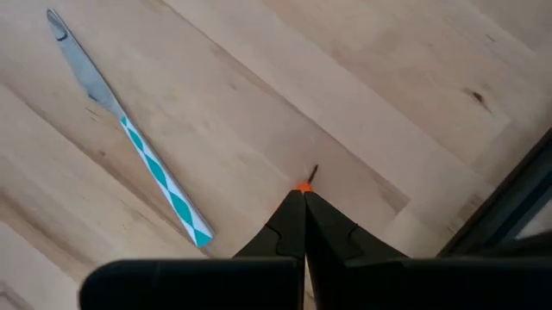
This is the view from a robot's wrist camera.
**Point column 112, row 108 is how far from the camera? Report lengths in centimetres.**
Approximately 22.5cm.

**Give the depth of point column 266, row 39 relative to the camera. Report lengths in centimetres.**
Point column 266, row 39 sits about 21.5cm away.

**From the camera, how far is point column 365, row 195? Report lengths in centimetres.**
I'd estimate 21.4cm.

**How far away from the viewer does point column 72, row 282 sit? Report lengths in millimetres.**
234mm or so.

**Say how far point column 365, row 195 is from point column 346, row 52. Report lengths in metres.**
About 0.111m, straight-line.

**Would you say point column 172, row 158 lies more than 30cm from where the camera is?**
No.

